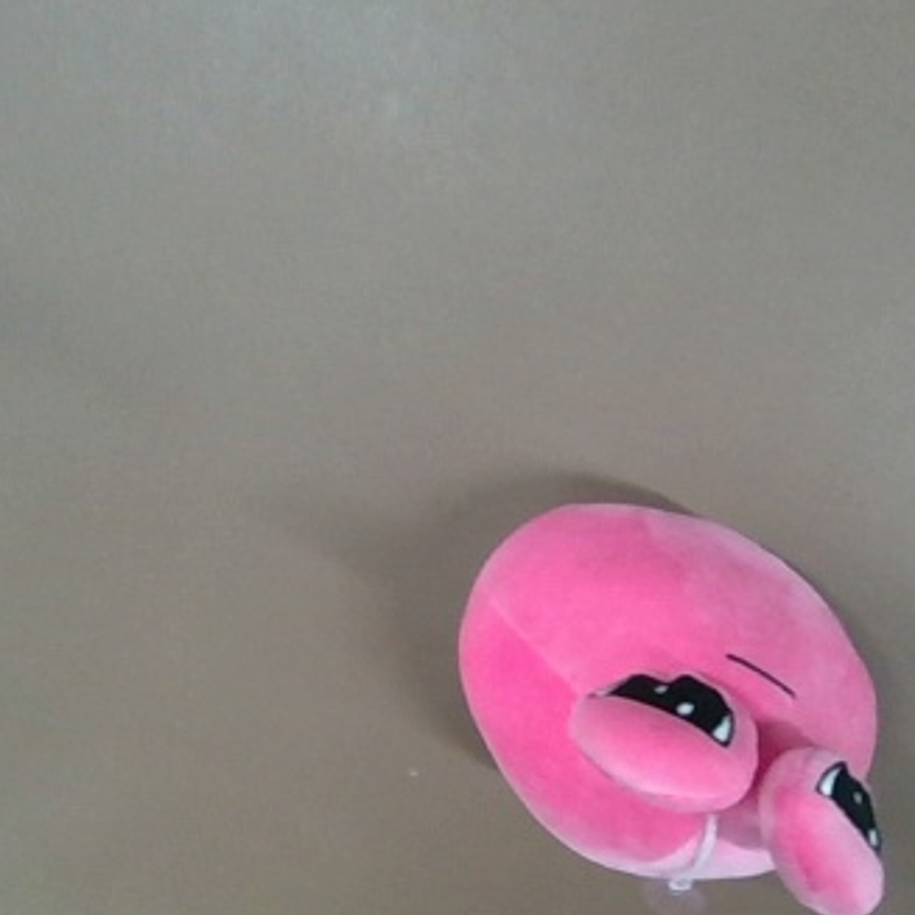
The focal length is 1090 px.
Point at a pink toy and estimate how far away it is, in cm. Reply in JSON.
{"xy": [675, 703], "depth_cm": 37.1}
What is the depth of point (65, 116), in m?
0.480
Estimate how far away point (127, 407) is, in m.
0.518
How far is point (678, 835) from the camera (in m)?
0.416
